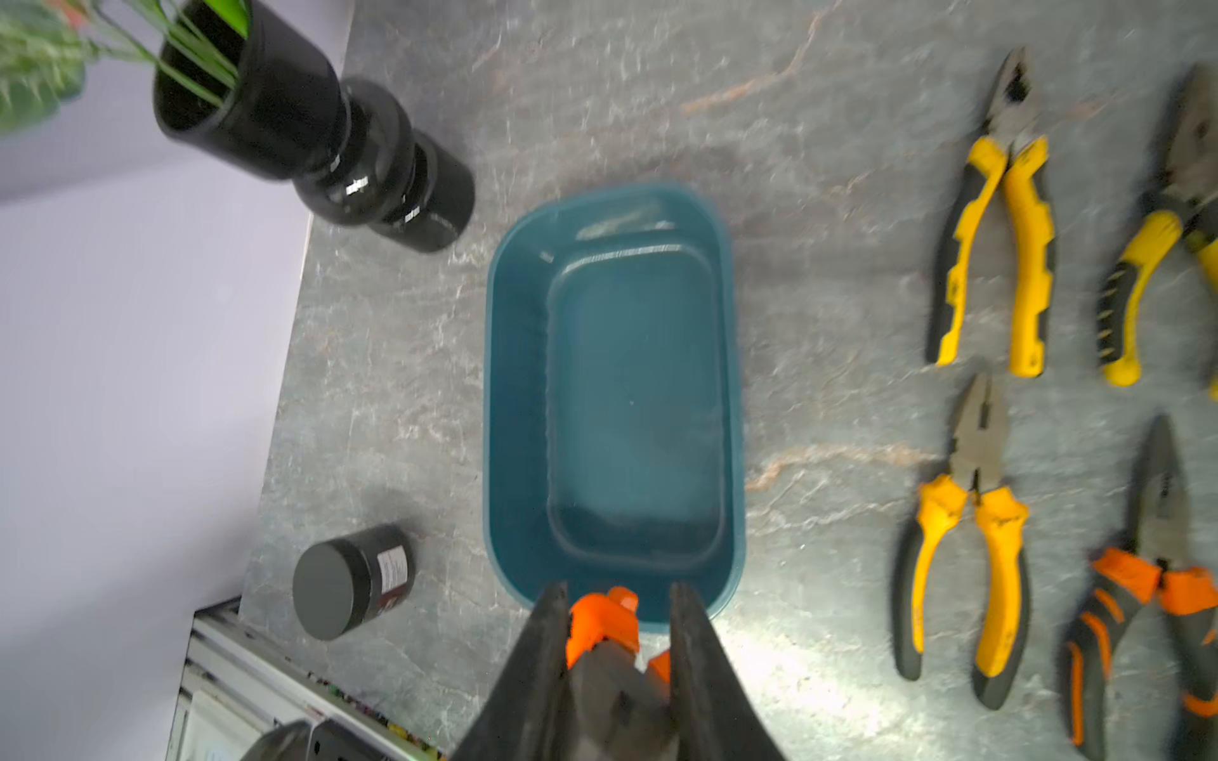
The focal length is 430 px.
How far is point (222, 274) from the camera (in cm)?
45.2
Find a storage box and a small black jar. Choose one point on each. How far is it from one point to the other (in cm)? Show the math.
Storage box: pixel (514, 396), depth ≈ 30.7 cm
Small black jar: pixel (353, 580), depth ≈ 32.3 cm
Difference in the image plane ≈ 18.2 cm
Depth difference = 32.3 - 30.7 = 1.6 cm
Straight-line distance = sqrt(difference in the image plane^2 + depth difference^2) = sqrt(18.2^2 + 1.6^2) = 18.3 cm
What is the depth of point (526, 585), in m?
0.28
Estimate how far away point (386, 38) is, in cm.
45.9
